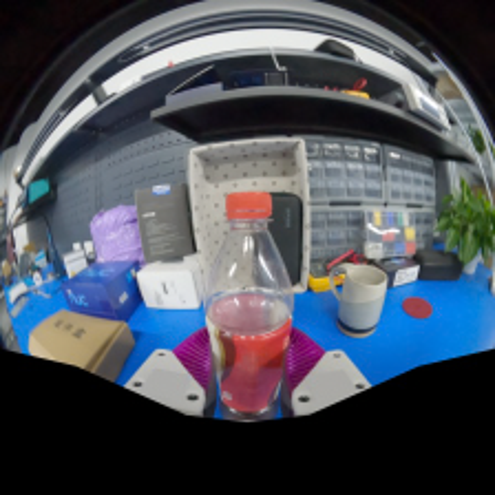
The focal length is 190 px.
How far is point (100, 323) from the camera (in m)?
0.247
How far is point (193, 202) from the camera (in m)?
0.396
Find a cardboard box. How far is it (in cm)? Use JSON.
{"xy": [104, 354], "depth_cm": 18.7}
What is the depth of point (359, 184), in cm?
44.2
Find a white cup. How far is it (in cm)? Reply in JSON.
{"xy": [361, 299], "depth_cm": 24.5}
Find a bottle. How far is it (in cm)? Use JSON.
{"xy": [250, 297], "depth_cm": 8.9}
